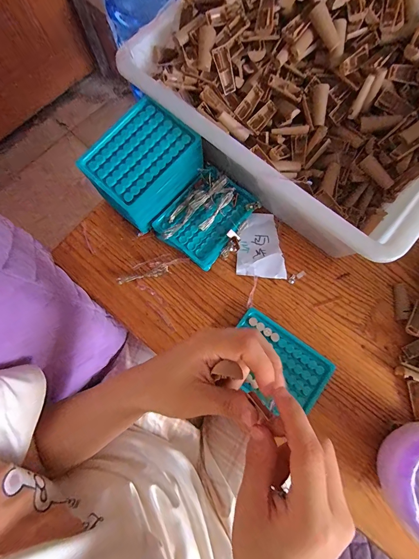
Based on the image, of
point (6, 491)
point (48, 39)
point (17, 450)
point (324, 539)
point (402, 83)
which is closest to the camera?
point (324, 539)

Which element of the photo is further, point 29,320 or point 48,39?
point 48,39

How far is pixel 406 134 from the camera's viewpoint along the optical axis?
35.6 centimetres

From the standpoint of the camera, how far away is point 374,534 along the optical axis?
0.330 m

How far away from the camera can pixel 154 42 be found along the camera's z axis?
37.5 centimetres

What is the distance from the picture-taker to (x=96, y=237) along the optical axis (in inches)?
17.00

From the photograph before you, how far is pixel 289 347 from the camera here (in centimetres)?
38.1

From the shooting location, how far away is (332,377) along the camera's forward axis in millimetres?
383

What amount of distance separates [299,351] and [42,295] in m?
0.305

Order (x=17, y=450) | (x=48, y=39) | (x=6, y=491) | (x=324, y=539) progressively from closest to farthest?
1. (x=324, y=539)
2. (x=6, y=491)
3. (x=17, y=450)
4. (x=48, y=39)

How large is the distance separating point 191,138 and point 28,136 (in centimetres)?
100.7

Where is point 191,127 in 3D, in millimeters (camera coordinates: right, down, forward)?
(-22, -187, 356)

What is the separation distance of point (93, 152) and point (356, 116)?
0.346 m

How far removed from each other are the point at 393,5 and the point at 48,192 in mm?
1059

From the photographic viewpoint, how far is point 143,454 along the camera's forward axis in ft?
1.139

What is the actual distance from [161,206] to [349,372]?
0.337 meters

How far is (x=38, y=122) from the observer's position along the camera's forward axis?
1.095 meters

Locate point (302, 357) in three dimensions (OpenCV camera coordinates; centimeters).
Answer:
(12.1, 10.2, 37.7)

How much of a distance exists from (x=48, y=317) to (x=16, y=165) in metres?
1.012

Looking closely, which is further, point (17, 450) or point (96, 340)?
point (96, 340)

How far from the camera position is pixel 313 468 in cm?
15.8

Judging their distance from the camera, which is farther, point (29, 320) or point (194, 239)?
point (194, 239)

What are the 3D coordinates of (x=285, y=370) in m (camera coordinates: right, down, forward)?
(0.098, 0.118, 0.373)
